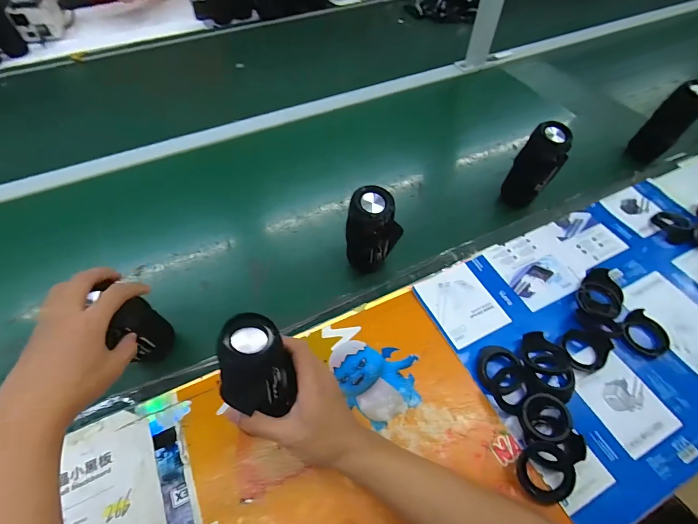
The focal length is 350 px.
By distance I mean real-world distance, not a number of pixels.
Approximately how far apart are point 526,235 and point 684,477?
0.377 metres

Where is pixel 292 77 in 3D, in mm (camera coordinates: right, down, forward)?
(-222, -719, 1406)

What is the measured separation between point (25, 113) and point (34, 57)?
0.538ft

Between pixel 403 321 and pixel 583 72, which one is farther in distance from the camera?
pixel 583 72

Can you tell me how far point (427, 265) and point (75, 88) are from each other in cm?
121.5

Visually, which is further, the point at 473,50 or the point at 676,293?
the point at 473,50

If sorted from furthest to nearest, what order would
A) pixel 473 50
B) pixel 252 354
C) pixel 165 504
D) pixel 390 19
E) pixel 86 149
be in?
1. pixel 390 19
2. pixel 86 149
3. pixel 473 50
4. pixel 165 504
5. pixel 252 354

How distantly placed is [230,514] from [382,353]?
0.261 m

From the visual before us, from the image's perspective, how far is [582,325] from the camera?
505mm

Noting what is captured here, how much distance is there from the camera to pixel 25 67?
1.034 metres

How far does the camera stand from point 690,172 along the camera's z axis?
707 millimetres

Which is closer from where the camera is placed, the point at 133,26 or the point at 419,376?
the point at 419,376

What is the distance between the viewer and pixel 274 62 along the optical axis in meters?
1.340

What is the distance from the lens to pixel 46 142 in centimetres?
110.2

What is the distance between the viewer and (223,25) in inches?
47.03

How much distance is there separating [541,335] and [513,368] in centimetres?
6.6

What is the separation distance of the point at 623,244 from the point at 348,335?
505 millimetres

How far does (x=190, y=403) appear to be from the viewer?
454mm

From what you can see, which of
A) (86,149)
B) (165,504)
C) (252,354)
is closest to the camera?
(252,354)

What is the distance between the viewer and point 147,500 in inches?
15.49

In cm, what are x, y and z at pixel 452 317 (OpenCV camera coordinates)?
(15.7, 8.5, 52.7)

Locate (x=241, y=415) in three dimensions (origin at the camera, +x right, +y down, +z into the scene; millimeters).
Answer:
(-112, 162, 362)

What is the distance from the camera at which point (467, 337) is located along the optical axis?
0.503 m
